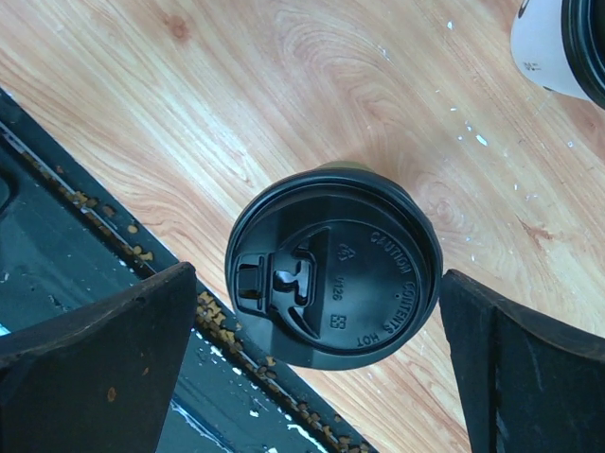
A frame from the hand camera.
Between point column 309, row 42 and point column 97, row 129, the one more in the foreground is point column 309, row 42.
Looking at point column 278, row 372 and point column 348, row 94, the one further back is point column 278, row 372.
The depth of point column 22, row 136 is 29.8 cm.
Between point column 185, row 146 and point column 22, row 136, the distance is 12.2 cm.
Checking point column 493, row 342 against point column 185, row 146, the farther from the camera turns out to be point column 185, row 146.
